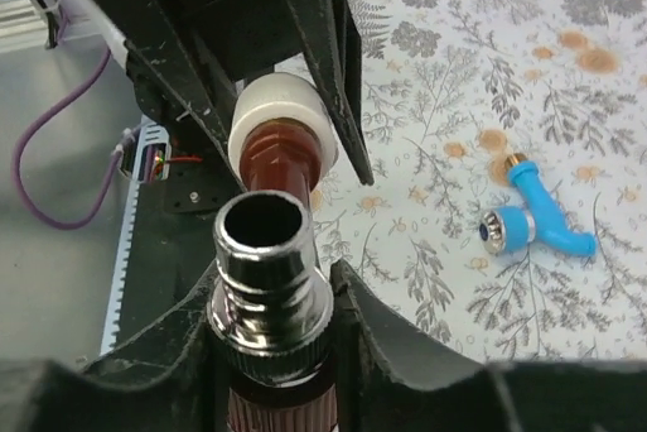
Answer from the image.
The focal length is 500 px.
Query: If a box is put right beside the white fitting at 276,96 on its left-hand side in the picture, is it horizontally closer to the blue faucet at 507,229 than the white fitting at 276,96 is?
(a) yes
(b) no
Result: (b)
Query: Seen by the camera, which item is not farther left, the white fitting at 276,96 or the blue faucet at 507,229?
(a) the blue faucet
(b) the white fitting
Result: (a)
